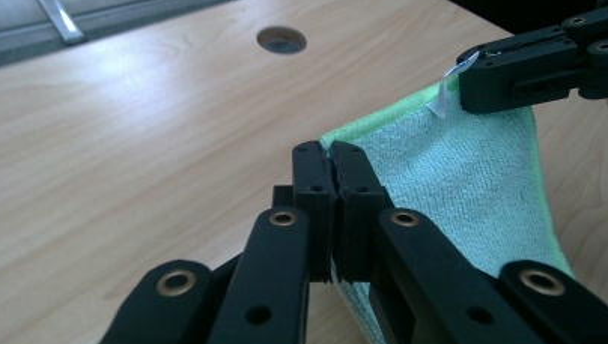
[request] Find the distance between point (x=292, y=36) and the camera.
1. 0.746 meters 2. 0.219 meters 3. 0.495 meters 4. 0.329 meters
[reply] 4
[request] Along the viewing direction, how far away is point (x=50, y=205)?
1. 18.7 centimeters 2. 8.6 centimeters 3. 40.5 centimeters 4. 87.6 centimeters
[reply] 1
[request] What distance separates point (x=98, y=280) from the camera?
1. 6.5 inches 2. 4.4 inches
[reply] 1
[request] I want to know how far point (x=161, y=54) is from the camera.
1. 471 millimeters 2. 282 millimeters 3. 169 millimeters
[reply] 2
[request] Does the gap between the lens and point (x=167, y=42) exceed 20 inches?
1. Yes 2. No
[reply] 2
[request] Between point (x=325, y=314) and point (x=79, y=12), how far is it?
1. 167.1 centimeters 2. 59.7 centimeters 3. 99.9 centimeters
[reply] 1
